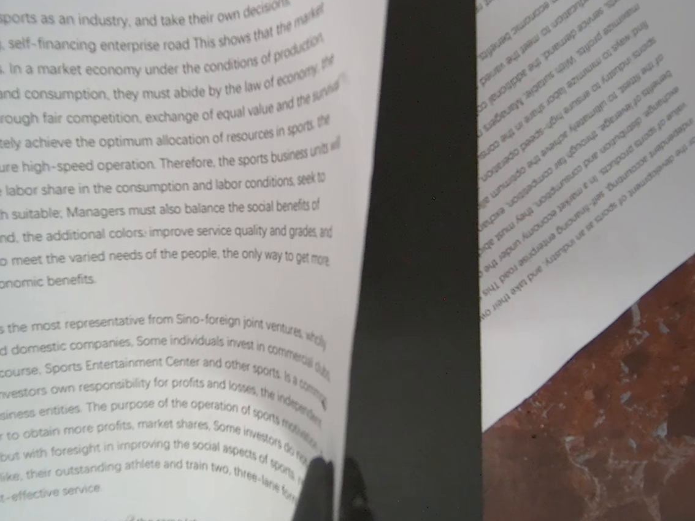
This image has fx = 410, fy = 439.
**Question:** Tell me how far into the scene pixel (496, 52) sits, measured from the camera.
**Answer:** Roughly 14.0 centimetres.

**Question:** what is distance of pixel (617, 187) to the camera
**Answer:** That's 15.8 centimetres.

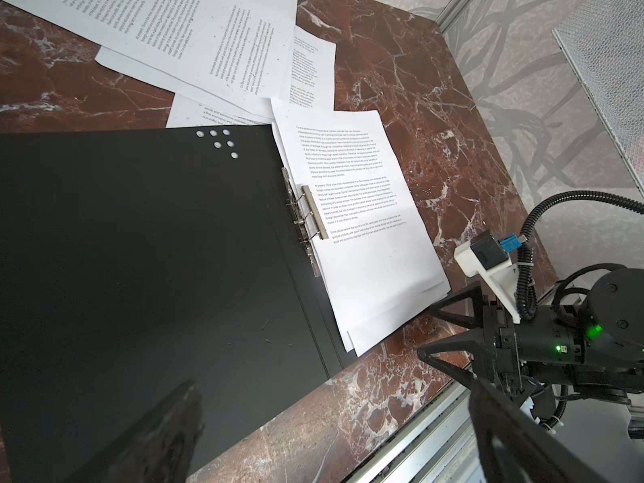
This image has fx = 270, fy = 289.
**Question:** Tell me how far into the scene pixel (161, 40) sits, measured from the camera.
**Answer:** Roughly 33.8 centimetres.

**Question:** what is distance of pixel (505, 342) to the camera
**Answer:** That's 26.7 centimetres.

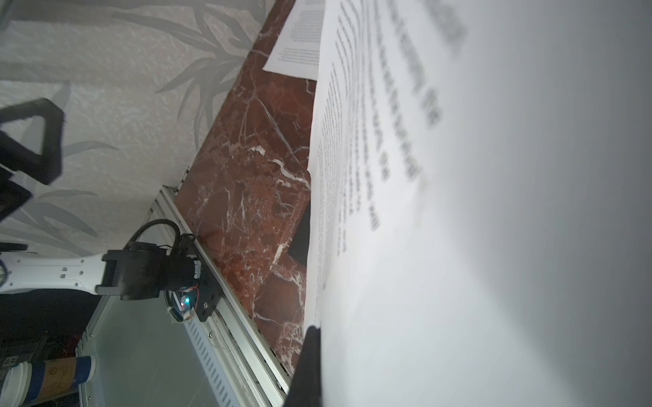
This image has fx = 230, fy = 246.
**Question:** Tell me how far into the scene pixel (157, 180) sits, measured from the camera.
**Answer:** Roughly 66.5 centimetres.

**Question:** what is distance of pixel (286, 131) to the camera
**Answer:** That's 44.6 centimetres.

